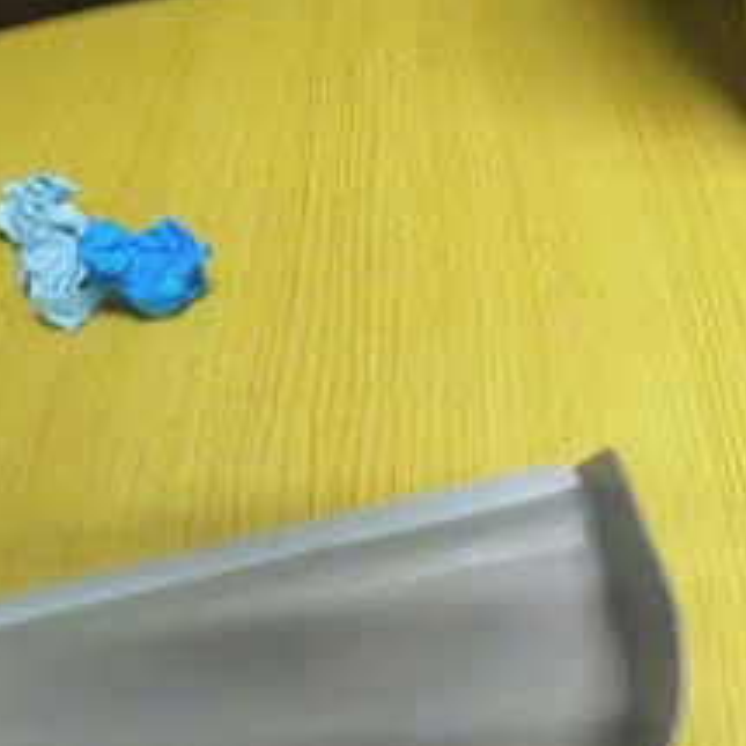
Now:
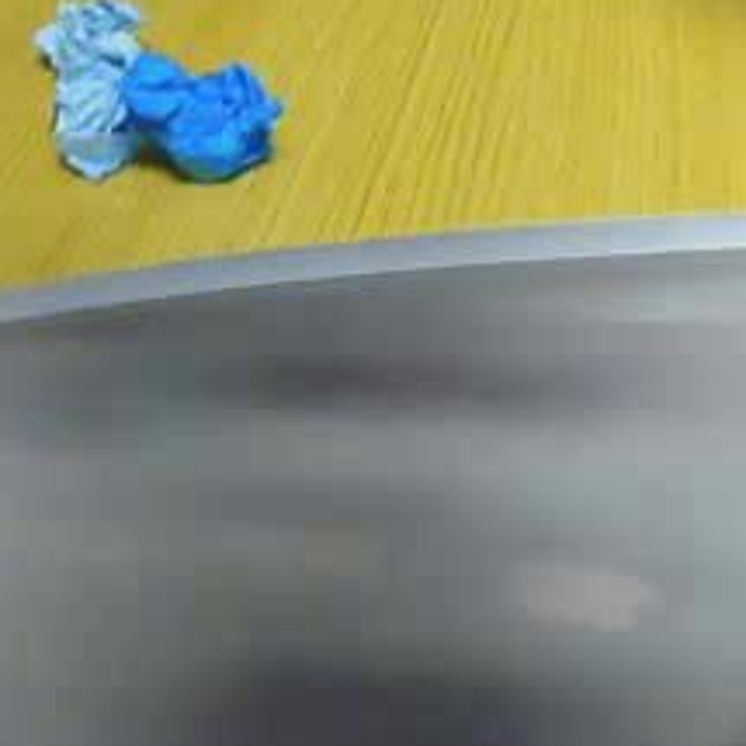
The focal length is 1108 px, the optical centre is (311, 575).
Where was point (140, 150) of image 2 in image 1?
[104, 300]
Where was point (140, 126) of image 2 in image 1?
[100, 281]
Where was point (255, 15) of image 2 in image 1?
[165, 167]
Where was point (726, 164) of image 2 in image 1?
[564, 228]
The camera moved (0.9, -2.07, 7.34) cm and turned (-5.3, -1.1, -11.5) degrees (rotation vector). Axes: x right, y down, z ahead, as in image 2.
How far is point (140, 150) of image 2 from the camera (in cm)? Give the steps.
In image 1: (104, 300)
Lens distortion: too large to triangulate
Depth by eye ≈ 28.7 cm
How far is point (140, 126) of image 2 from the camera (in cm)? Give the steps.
In image 1: (100, 281)
Lens distortion: too large to triangulate
Depth by eye ≈ 26.9 cm
